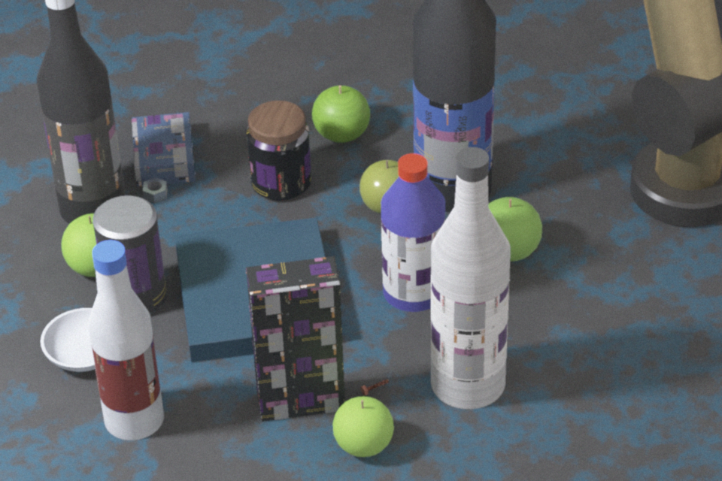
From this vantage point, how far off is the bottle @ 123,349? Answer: Its depth is about 1.86 meters.
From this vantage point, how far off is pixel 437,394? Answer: Its depth is about 1.97 meters.
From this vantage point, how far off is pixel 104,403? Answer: Its depth is about 1.92 meters.
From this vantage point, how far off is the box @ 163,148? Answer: Its depth is about 2.23 meters.
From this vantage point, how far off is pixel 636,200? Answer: Its depth is about 2.17 meters.
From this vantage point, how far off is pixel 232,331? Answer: Its depth is about 2.01 meters.
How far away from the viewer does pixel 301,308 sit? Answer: Looks like 1.86 meters.
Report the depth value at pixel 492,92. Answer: Roughly 2.10 meters.
